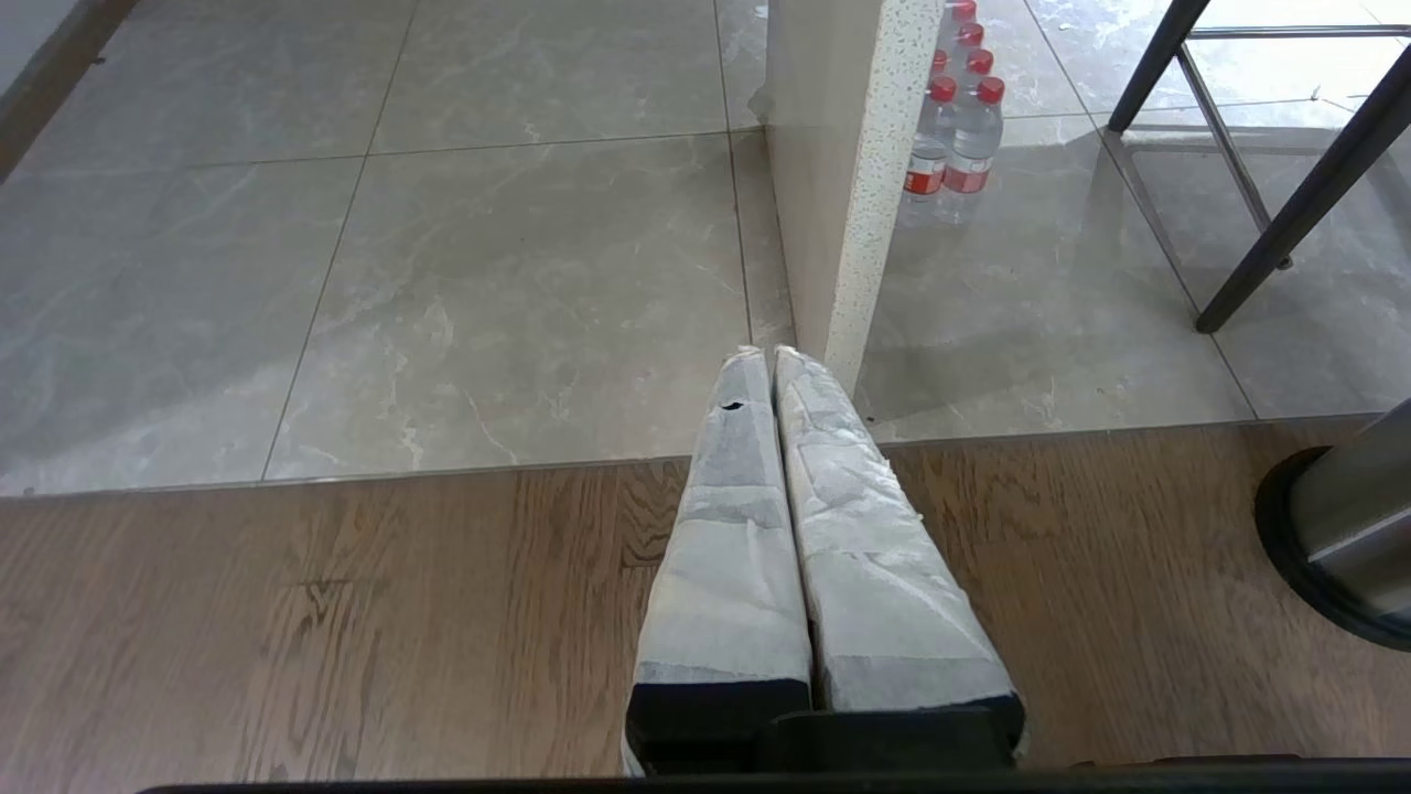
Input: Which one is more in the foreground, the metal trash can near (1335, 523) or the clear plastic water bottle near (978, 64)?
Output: That's the metal trash can.
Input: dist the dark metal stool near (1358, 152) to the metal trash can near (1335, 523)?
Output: The distance is about 0.373 m.
